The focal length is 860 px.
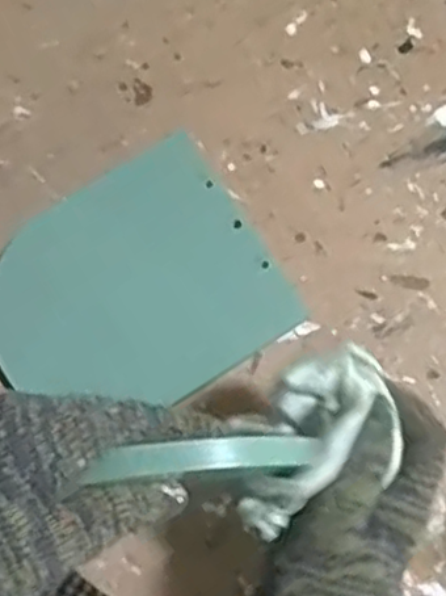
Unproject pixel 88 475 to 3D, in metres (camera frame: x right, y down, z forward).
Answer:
(-0.054, 0.071, 0.346)

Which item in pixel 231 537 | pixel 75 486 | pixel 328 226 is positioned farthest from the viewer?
pixel 328 226

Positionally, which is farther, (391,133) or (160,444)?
(391,133)

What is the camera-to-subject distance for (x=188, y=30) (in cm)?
59.4

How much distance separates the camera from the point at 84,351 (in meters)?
0.536

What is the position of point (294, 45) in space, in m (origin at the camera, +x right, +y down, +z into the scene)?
(0.048, -0.169, 0.585)

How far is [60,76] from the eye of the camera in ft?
1.935

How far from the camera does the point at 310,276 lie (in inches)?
21.37

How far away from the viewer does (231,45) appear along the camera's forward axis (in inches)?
23.10

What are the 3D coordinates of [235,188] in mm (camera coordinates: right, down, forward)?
(8, -71, 567)

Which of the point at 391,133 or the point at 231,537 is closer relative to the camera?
the point at 231,537

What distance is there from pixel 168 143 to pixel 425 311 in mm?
194

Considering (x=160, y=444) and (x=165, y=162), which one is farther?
(x=165, y=162)

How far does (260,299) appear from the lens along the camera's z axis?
21.02 inches

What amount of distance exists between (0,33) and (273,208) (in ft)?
0.731

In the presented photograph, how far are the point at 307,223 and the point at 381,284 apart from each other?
6.1cm

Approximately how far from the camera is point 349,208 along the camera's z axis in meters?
0.554

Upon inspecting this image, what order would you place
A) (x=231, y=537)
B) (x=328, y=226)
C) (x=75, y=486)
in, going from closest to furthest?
1. (x=75, y=486)
2. (x=231, y=537)
3. (x=328, y=226)

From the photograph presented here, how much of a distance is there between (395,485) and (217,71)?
1.022 ft

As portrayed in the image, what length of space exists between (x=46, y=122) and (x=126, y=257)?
11.2 centimetres

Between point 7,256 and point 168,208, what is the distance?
106 mm

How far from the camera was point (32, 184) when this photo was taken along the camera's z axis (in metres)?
0.568

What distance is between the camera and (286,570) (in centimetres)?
38.1
